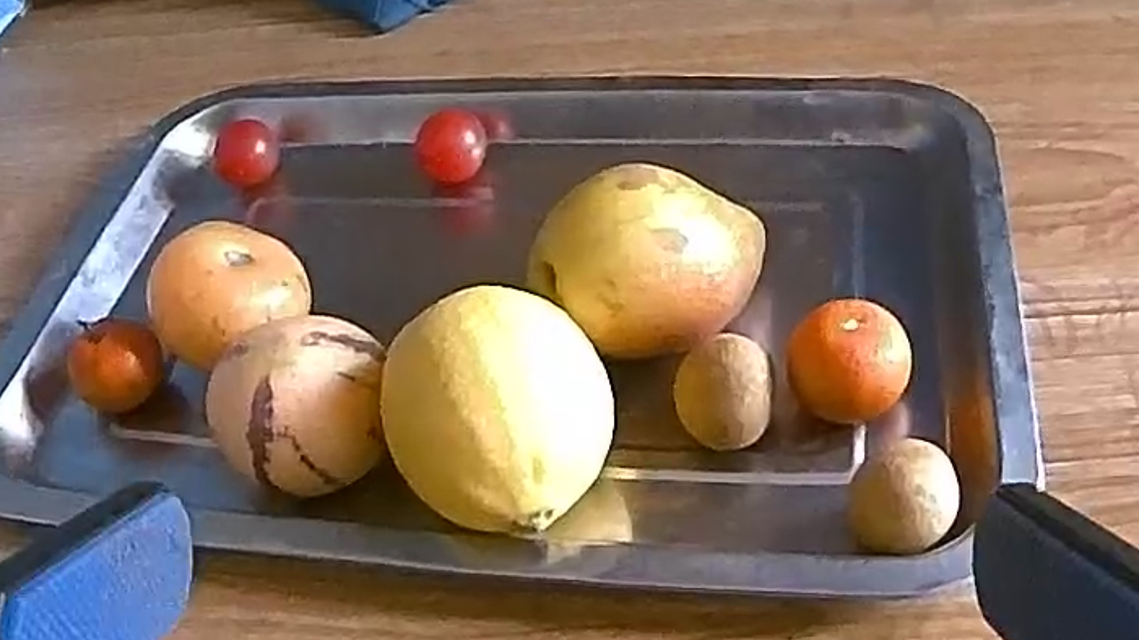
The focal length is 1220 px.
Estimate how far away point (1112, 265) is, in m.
0.344
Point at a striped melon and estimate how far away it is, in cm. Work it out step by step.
Location: (294, 403)
Opposite edges: (294, 315), (294, 497)
Size in pixels = 497 - 315 = 182 px
True size ~ 4.7 cm
Depth = focal length * true size / size in pixels = 1220 * 4.7 / 182 = 31.5 cm
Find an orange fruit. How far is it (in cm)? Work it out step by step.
Location: (228, 289)
Opposite edges: (149, 327), (288, 248)
Size in pixels = sqrt((288 - 149)**2 + (327 - 248)**2) = 160 px
True size ~ 4.7 cm
Depth = focal length * true size / size in pixels = 1220 * 4.7 / 160 = 35.8 cm
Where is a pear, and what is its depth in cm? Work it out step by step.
Location: (650, 259)
Opposite edges: (572, 187), (725, 327)
Size in pixels = sqrt((725 - 572)**2 + (327 - 187)**2) = 207 px
True size ~ 5.5 cm
Depth = focal length * true size / size in pixels = 1220 * 5.5 / 207 = 32.4 cm
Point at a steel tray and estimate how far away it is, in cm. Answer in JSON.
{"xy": [988, 220], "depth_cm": 34.9}
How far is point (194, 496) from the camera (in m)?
0.320
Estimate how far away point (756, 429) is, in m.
0.302
